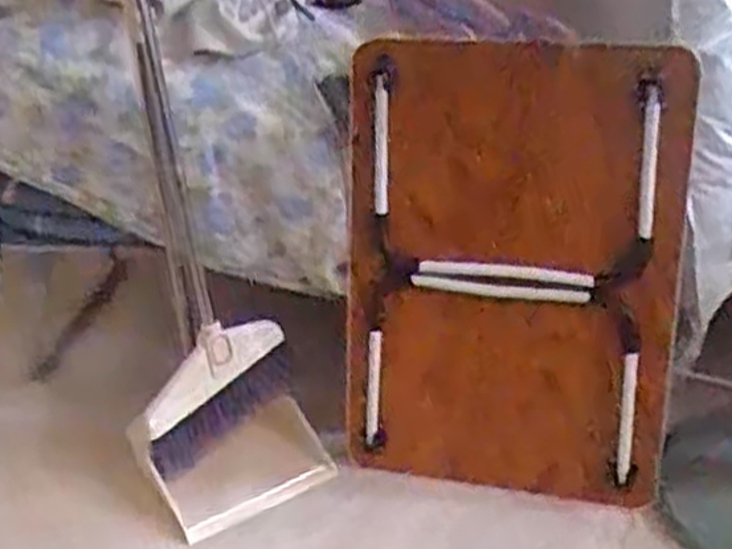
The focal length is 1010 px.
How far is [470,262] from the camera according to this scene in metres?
1.51

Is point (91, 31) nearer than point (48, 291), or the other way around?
point (91, 31)

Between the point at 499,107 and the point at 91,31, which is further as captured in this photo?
the point at 499,107

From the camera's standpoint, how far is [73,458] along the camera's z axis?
1570 millimetres

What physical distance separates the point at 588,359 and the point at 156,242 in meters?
0.67

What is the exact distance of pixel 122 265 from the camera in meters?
1.56

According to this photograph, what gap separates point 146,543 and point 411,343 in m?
0.50

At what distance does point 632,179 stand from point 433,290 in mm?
328

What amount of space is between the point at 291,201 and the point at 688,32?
0.61 m

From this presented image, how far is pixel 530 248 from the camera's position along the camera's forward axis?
4.888 ft

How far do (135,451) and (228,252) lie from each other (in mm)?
343

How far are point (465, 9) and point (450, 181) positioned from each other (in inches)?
10.92

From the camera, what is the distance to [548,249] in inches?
58.50

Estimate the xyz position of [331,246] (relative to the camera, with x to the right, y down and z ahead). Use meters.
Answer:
(-0.052, -0.042, 1.528)

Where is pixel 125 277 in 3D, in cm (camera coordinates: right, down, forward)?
(-38.1, 0.4, 157.6)

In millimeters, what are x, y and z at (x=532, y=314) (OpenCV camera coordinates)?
(248, 59, 1510)

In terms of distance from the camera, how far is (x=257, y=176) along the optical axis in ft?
4.76

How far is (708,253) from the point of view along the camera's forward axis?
1.45 meters

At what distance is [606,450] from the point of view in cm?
148.3

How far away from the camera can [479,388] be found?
1.54m
